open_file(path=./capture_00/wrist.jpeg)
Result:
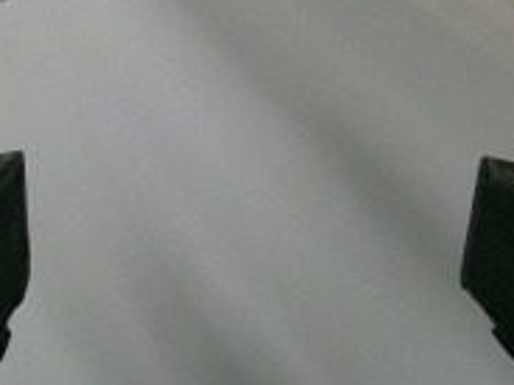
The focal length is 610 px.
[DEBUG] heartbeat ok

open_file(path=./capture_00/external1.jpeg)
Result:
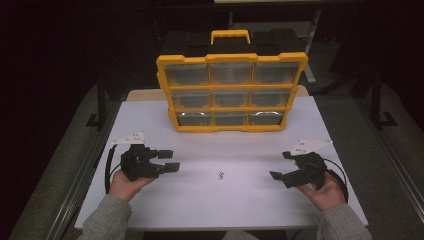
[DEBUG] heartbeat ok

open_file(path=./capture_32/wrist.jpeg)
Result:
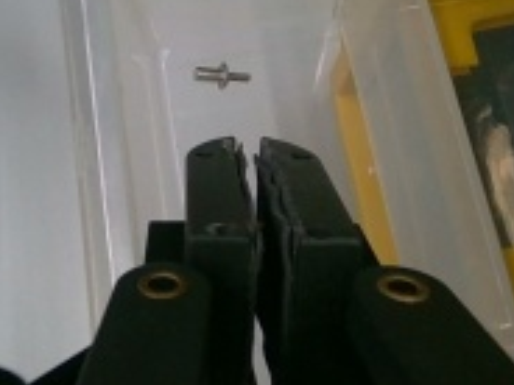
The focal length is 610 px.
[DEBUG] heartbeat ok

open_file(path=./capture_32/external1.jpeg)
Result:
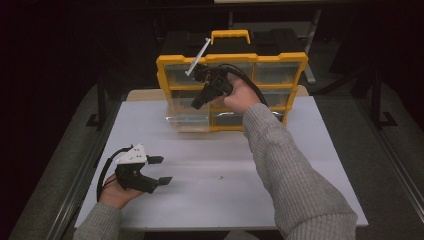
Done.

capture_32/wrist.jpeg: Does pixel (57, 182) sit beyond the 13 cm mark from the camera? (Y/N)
Y

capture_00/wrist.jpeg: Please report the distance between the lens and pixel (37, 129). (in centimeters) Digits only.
19.8

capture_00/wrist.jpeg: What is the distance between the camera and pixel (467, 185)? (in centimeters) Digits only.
20.1

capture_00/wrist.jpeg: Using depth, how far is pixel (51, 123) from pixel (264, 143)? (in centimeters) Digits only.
7.2

